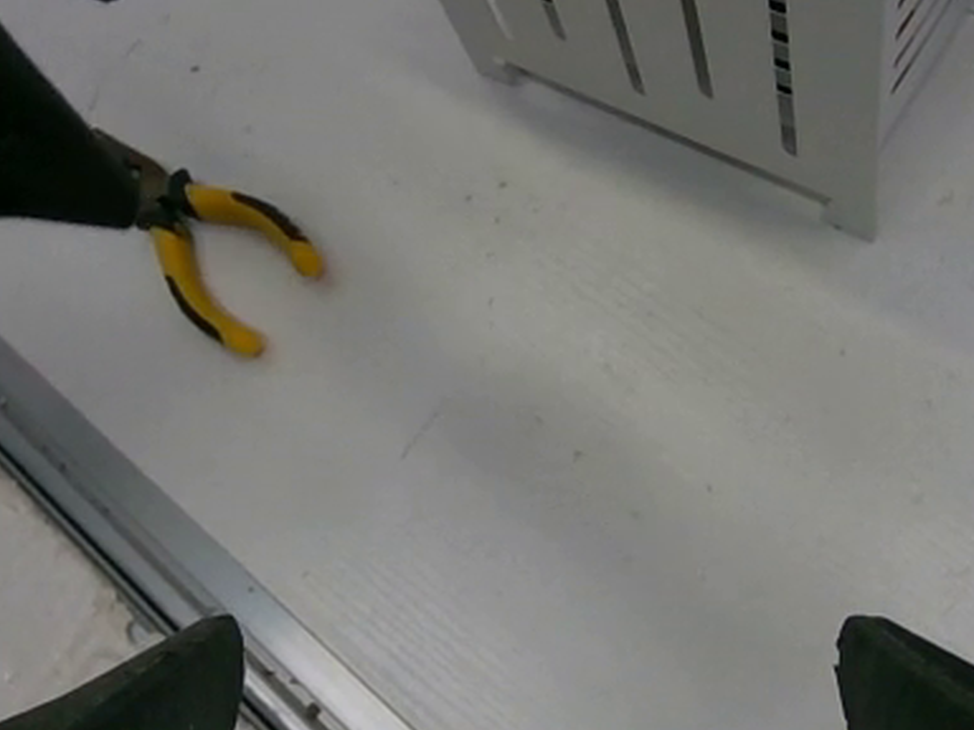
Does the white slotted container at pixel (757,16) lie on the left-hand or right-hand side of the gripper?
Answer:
It's right for the white slotted container at pixel (757,16).
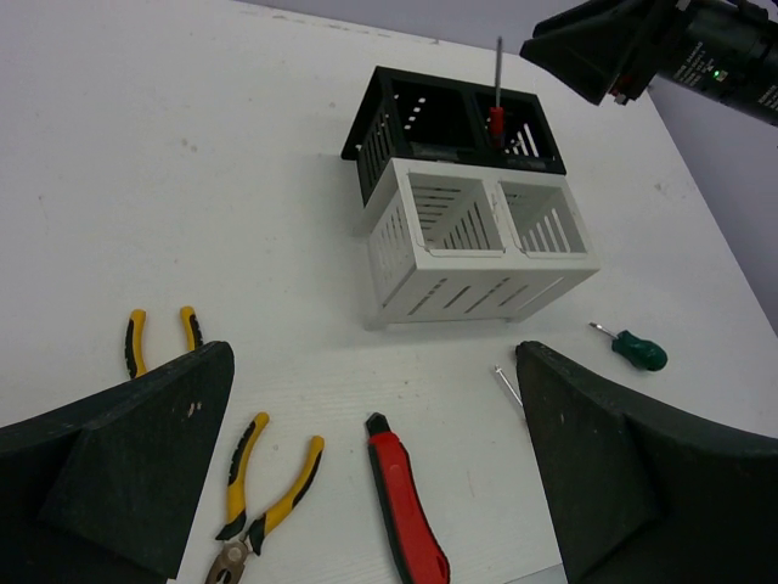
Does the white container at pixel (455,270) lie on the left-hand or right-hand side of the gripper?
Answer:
It's right for the white container at pixel (455,270).
